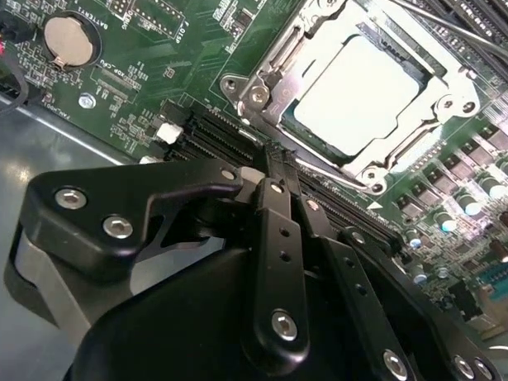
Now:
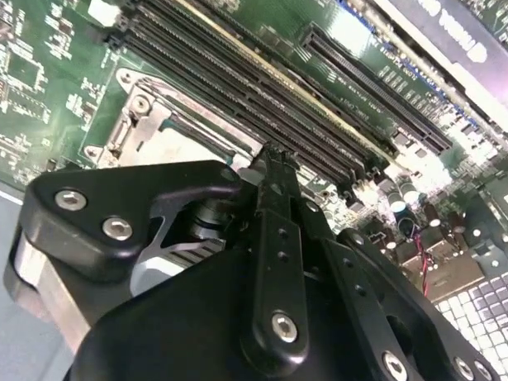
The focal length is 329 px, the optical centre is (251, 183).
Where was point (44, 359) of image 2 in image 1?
hidden
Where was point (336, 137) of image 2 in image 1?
out of view
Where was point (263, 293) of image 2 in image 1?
on the gripper
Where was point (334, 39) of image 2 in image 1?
out of view
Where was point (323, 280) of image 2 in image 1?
on the gripper
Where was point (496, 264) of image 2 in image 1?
out of view
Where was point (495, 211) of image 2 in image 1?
out of view
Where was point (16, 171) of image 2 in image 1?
[117, 120]
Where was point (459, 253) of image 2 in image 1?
out of view
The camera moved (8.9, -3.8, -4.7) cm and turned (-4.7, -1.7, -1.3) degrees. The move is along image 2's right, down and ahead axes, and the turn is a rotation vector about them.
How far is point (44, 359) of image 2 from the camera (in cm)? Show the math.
In image 1: hidden, so can't triangulate
Estimated depth ≈ 17.1 cm
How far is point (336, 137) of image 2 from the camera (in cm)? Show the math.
In image 1: out of view, so can't triangulate
Estimated depth ≈ 16.8 cm
